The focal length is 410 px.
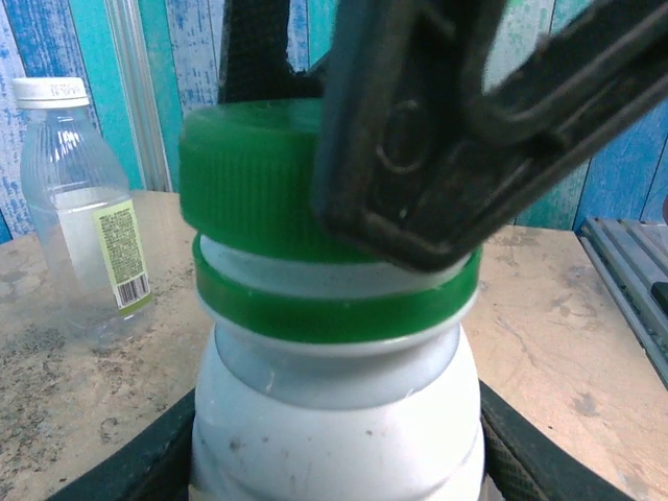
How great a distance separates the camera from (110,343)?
1.074 ft

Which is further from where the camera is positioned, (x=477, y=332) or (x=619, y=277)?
(x=619, y=277)

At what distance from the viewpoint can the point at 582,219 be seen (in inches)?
23.32

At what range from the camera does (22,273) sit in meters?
0.44

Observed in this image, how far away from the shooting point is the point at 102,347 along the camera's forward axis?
327mm

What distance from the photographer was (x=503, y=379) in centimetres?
29.3

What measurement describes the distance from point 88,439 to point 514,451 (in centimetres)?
7.3

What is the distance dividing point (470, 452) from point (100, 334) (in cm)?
33.1

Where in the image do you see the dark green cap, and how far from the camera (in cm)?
[255,171], 4.3 cm

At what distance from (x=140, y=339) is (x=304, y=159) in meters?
0.35

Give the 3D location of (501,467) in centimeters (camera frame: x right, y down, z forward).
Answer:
(2.9, 3.8, 7.1)

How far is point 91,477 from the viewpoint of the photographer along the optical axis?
70 mm

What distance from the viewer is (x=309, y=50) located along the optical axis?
602mm

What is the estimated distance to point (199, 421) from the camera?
67 mm

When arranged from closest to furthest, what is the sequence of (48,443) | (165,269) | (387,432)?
1. (387,432)
2. (48,443)
3. (165,269)

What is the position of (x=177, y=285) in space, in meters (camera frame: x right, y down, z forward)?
(-0.163, 0.035, 0.419)

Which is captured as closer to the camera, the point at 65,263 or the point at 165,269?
the point at 65,263
